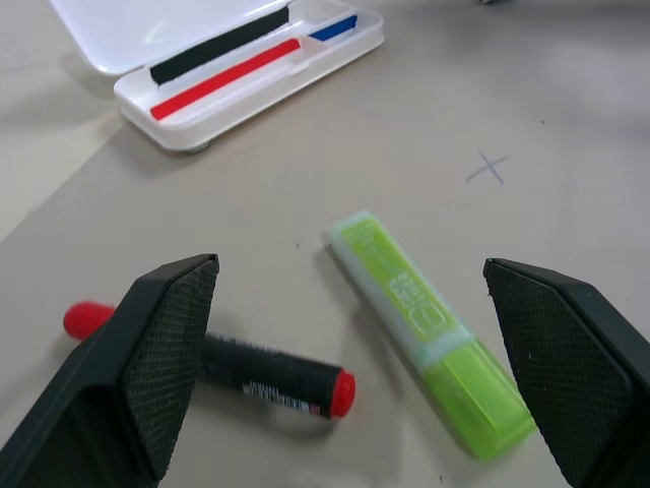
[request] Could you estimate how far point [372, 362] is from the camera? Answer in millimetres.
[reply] About 154 millimetres.
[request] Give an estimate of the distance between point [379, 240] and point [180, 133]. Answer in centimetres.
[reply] About 14.0 centimetres.
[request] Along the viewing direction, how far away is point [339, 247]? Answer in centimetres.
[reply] About 18.3 centimetres.
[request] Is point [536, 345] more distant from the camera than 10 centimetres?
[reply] No.
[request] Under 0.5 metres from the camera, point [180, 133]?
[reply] Yes.
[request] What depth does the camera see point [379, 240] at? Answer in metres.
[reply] About 0.176 metres.
